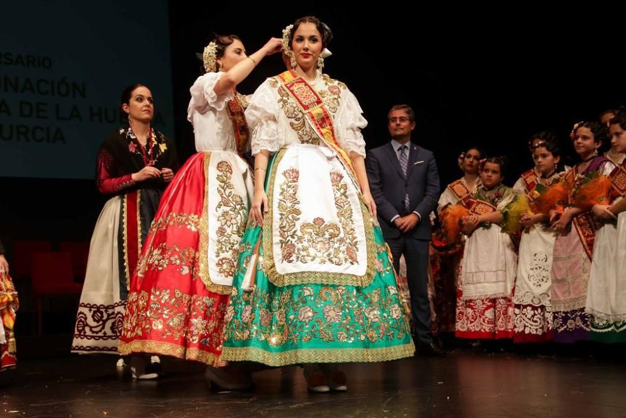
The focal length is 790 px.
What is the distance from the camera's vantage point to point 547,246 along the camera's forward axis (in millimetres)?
5062

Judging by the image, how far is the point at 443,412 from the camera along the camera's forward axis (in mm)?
2561

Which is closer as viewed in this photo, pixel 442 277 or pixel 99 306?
pixel 99 306

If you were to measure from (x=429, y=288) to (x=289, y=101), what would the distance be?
9.90 feet

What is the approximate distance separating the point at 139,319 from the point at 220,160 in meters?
0.79

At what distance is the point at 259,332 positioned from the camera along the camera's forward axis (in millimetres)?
2998

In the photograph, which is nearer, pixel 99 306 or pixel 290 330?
pixel 290 330

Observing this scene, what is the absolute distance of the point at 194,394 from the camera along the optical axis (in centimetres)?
321

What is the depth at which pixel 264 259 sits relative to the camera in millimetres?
3096

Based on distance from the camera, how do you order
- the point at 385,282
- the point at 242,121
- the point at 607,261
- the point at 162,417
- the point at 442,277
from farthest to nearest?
the point at 442,277 > the point at 607,261 > the point at 242,121 > the point at 385,282 > the point at 162,417

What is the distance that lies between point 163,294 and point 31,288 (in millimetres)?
4914

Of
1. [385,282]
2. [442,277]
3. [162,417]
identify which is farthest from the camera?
[442,277]

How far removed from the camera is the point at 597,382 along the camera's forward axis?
3301mm

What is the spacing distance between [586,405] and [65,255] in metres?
5.73

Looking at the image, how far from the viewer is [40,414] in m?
2.76

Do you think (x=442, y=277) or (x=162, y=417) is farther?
(x=442, y=277)

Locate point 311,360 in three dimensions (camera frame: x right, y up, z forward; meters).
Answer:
(-0.01, -0.56, 2.91)

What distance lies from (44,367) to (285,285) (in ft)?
7.37

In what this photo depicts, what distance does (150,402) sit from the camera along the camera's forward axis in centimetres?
299

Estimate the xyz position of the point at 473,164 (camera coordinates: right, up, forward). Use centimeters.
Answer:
(123, 34, 607)

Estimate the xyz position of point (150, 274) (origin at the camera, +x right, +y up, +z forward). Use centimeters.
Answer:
(-72, -29, 353)

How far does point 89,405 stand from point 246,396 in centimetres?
59

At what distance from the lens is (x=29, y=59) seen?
6.66 metres
